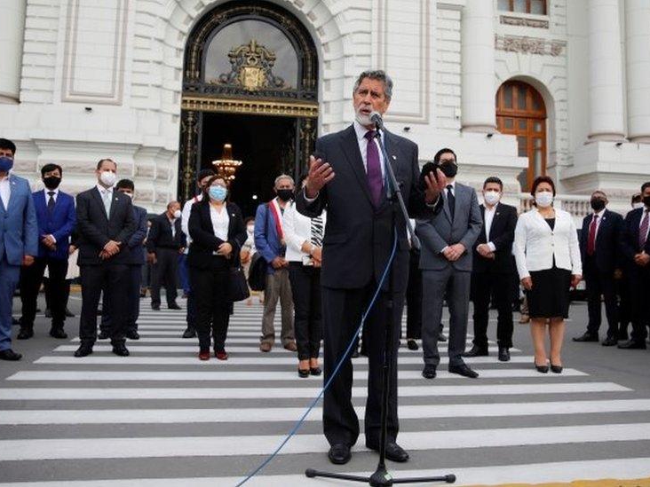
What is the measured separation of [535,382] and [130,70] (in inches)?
606

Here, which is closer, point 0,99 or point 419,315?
point 419,315

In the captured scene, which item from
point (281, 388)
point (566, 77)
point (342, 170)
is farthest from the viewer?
point (566, 77)

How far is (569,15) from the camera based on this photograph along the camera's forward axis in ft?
76.0

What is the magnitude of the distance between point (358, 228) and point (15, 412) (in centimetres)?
316

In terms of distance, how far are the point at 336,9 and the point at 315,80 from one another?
2335 mm

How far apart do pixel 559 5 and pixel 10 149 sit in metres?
22.4

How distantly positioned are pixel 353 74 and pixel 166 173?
660 cm

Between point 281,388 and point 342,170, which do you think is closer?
point 342,170

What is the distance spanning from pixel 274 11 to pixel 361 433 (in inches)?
710

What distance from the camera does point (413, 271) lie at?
8.91 m

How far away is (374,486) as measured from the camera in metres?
3.22

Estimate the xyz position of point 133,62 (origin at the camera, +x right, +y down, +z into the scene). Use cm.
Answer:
(-563, -536, 1786)

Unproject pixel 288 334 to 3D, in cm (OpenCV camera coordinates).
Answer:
(-51, 129, 839)

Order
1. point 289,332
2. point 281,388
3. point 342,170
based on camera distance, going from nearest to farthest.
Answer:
1. point 342,170
2. point 281,388
3. point 289,332

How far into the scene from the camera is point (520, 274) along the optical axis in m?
7.02

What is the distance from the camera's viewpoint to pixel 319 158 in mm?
3613

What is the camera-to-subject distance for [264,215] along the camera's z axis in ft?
25.9

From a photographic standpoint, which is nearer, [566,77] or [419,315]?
[419,315]

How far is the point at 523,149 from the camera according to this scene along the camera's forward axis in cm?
2329

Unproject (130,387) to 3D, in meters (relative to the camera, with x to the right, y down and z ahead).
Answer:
(-1.87, 1.38, 5.81)

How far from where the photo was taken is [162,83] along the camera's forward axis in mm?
18315

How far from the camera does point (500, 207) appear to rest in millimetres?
8030
